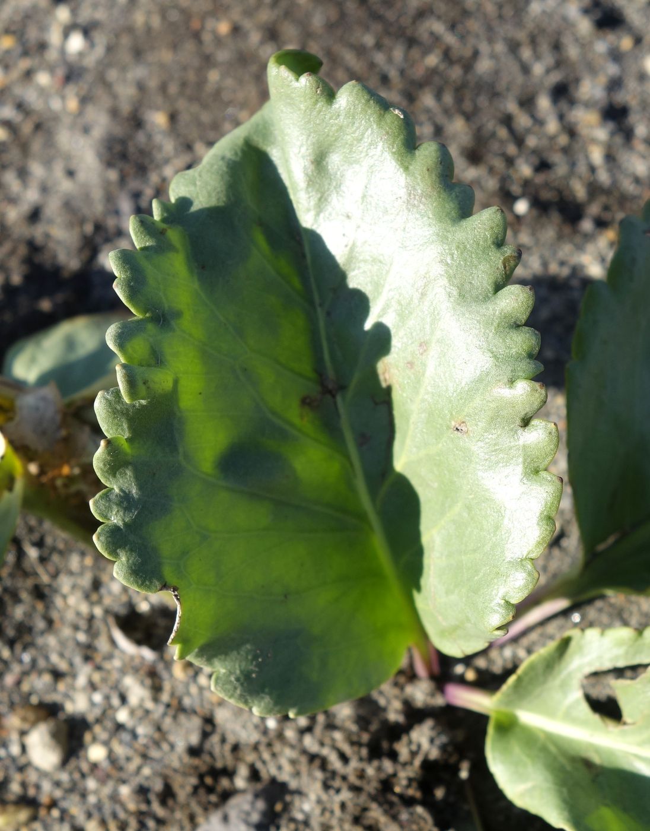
Estimate the real-world distance between the small pebble near (47,745) and the large green leaf near (317,405). In meters, please. Answer: 0.078 meters.
Tell me how far into the scene the large green leaf near (317,405) sits, measured from the camera. In meters, please. Answer: 0.173 meters.
How far is the small pebble near (47,745) from me, looking through this camera (meters)? Answer: 0.207 meters.
So how far away from us is the plant stem near (534,618) in this picture (meters)? Answer: 0.199 meters.
In this image, is the leaf midrib near (350,444) over 0.1 meters away from the camera? Answer: Yes.
Let me know the depth of pixel (284,107). In meters, please. Answer: 0.165 meters.
